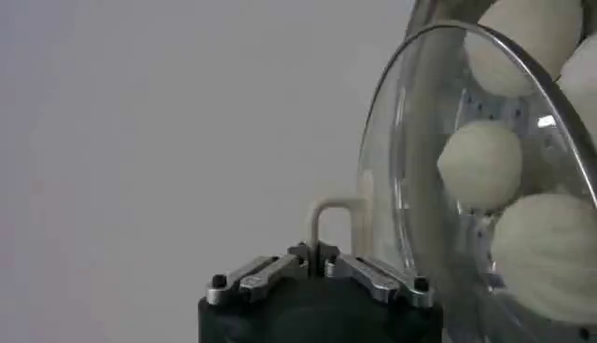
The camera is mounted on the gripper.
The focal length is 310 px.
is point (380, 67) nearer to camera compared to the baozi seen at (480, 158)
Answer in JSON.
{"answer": false}
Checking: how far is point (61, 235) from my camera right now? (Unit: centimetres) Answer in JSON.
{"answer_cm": 47}
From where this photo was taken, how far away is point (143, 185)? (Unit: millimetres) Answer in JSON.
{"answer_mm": 476}
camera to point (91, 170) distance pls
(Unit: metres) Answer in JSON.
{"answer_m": 0.48}
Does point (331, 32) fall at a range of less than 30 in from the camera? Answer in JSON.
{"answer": true}
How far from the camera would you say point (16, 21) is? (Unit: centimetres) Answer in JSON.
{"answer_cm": 49}
